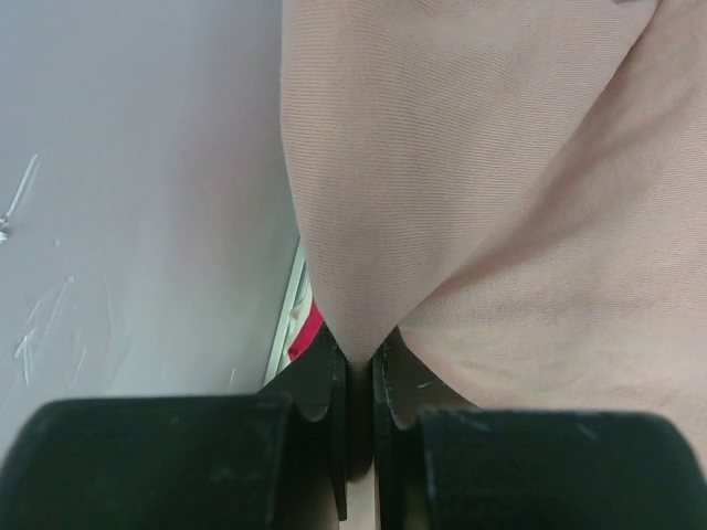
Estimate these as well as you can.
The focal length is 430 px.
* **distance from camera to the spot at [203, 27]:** 8.7 inches
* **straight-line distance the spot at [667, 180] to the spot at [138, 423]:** 8.2 inches
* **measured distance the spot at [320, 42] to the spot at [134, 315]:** 8.1 inches
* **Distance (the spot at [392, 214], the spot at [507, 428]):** 3.0 inches
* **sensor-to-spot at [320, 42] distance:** 3.5 inches
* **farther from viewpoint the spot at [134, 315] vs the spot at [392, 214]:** the spot at [134, 315]
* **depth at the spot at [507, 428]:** 1.3 inches
